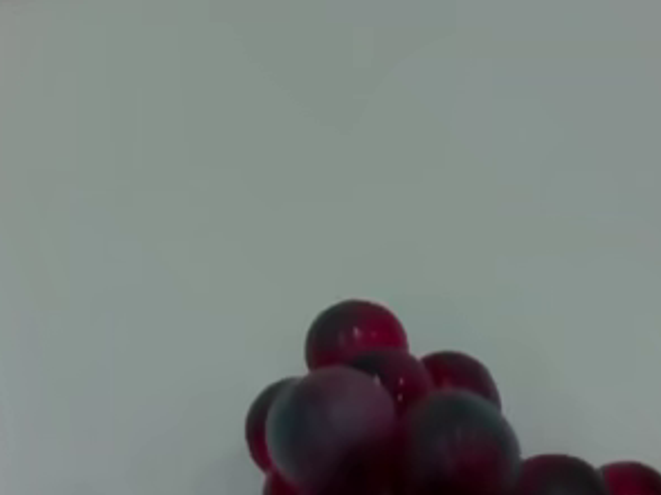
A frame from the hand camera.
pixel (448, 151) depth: 37.0 centimeters
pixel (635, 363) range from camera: 31.2 centimeters
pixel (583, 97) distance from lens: 38.5 centimeters
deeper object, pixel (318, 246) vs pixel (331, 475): pixel (318, 246)
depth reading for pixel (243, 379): 31.1 centimeters
